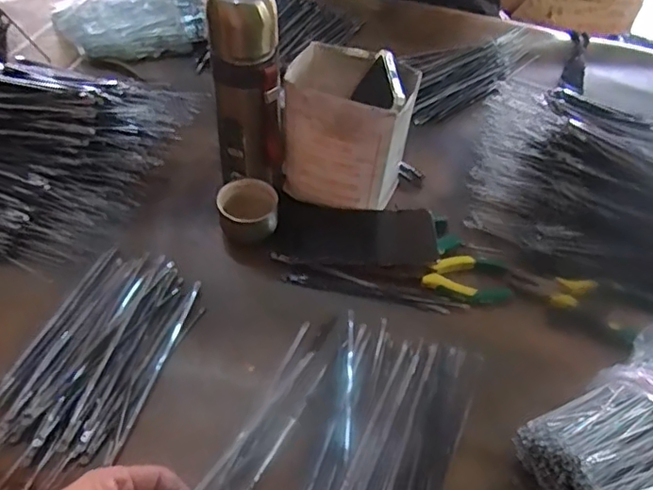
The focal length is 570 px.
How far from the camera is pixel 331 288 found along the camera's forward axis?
59.5 centimetres

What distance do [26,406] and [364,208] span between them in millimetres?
380

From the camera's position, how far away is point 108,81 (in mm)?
687

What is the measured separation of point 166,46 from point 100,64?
0.10 meters

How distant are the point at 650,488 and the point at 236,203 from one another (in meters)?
0.45

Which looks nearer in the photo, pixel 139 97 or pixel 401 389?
pixel 401 389

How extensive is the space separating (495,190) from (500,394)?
0.23m

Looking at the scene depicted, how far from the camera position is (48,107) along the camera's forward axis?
2.092ft

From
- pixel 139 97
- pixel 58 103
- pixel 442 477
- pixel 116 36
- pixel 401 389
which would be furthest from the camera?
pixel 116 36

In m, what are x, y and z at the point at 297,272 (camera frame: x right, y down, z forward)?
(-0.030, 0.029, 0.606)

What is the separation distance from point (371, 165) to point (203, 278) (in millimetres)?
210

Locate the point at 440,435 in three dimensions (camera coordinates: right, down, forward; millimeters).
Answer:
(96, 161, 486)

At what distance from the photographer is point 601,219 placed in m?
0.61

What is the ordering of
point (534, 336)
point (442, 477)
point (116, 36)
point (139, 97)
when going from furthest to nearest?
1. point (116, 36)
2. point (139, 97)
3. point (534, 336)
4. point (442, 477)

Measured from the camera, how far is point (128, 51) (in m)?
0.82

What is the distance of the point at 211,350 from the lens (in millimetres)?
548

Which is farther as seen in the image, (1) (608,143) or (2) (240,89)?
(1) (608,143)

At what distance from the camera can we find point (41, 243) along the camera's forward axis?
0.60 metres

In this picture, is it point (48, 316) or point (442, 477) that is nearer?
point (442, 477)

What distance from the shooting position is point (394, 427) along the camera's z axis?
484 millimetres

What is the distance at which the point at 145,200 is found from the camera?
25.61 inches

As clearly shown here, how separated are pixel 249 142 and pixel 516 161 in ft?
0.96

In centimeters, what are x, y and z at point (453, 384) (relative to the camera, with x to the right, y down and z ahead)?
(11.6, 12.8, 52.6)
